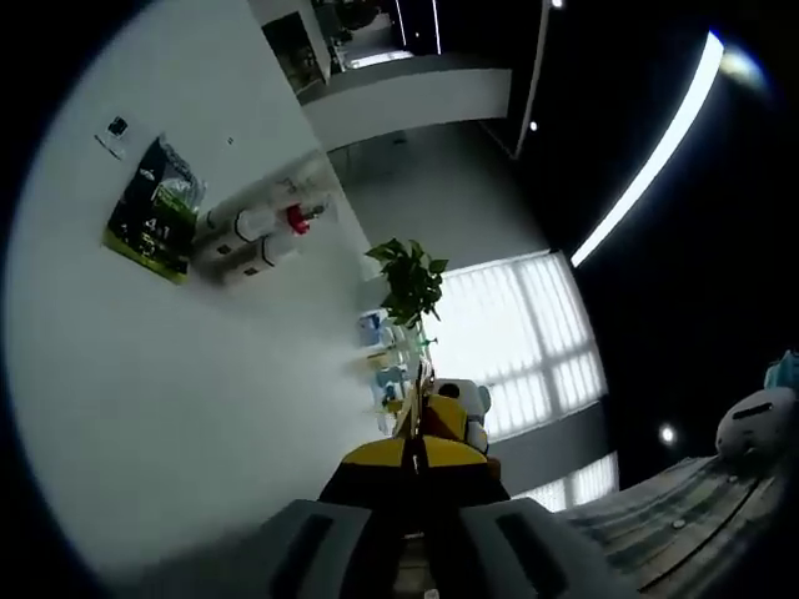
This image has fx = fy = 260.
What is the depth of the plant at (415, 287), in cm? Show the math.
Actual span ≈ 31.4 cm
Endpoints: (403, 243), (422, 313)
Span in pixels = √((422 − 403)² + (313 − 243)²) = 73 px
Distance = focal length × actual span ÷ span in pixels = 260 × 31.4 ÷ 73 = 111.8 cm
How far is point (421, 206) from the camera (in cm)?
274.1
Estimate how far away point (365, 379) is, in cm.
80.1
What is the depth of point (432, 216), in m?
2.700
